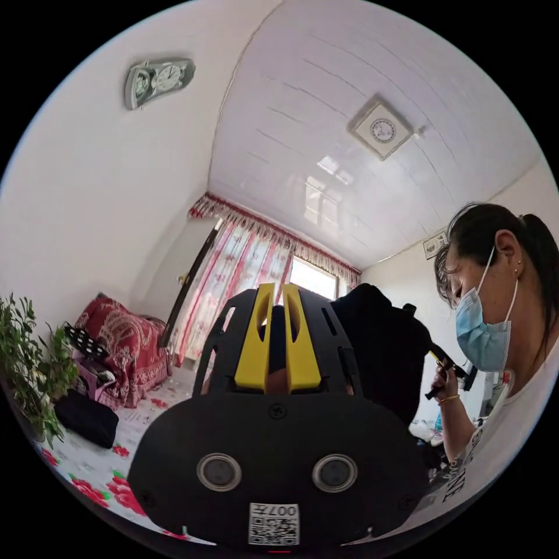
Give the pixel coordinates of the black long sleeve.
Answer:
[381, 349]

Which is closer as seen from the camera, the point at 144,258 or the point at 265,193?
the point at 144,258

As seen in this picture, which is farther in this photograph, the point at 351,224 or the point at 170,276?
the point at 351,224

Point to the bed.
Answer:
[87,460]

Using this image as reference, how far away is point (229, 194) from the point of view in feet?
8.040

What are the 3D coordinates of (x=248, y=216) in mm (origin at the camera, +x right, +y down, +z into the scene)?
(-578, -1191, 2715)

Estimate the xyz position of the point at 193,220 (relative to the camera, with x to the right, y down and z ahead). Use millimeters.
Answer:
(-1388, -1005, 2267)

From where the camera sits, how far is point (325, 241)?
3.061 m

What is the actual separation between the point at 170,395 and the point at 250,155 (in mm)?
2937

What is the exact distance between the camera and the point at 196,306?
2.024 meters

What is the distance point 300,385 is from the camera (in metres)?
0.061

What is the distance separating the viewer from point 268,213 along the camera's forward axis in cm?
271.6

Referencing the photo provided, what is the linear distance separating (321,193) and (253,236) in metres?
1.300

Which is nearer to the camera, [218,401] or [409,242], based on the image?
[218,401]

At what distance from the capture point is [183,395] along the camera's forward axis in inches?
50.49

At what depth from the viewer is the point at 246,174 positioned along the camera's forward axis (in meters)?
2.056

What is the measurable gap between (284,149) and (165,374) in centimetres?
297.6

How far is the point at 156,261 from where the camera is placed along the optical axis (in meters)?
1.767

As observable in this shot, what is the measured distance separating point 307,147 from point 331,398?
2.240m
